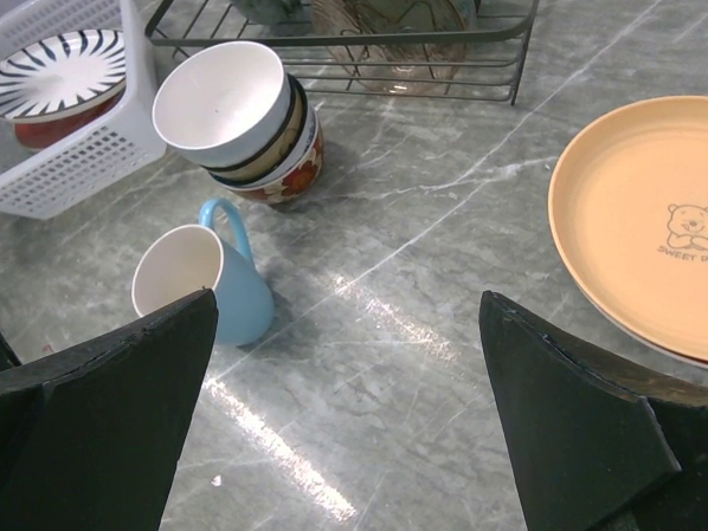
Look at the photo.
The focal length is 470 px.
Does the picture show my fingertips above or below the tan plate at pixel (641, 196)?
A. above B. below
B.
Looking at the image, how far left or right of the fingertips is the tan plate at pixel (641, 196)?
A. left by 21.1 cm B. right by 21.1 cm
B.
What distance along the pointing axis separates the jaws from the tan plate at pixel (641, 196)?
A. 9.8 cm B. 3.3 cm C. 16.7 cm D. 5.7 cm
C.
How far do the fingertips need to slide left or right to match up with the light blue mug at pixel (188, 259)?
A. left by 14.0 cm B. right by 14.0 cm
A.
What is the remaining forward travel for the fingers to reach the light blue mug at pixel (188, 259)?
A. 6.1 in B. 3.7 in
A.
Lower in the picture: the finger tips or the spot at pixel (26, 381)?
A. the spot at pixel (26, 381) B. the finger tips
A.
